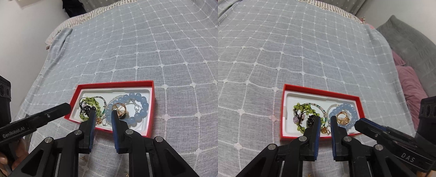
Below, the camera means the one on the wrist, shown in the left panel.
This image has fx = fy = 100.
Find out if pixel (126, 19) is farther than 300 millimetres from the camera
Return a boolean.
true
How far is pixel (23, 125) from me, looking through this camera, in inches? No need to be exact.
3 inches
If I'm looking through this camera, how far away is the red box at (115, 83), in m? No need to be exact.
0.19 metres
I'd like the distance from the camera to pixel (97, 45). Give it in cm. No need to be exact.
51 centimetres
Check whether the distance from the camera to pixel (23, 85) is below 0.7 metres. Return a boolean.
false
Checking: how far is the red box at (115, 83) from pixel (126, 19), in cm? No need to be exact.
53 centimetres
